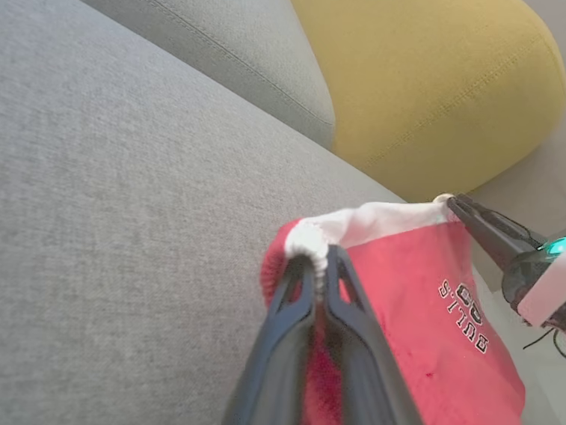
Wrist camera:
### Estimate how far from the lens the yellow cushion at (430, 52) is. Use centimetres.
The yellow cushion at (430, 52) sits about 56.8 cm away.

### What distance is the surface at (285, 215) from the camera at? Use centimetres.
It's about 21.7 cm away.

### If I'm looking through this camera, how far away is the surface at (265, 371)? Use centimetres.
Around 6.8 cm.

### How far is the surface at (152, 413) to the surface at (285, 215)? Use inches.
The distance is about 5.0 in.

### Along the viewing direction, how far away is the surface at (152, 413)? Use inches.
Its depth is about 4.4 in.

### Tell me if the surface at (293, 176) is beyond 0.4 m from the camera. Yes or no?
No

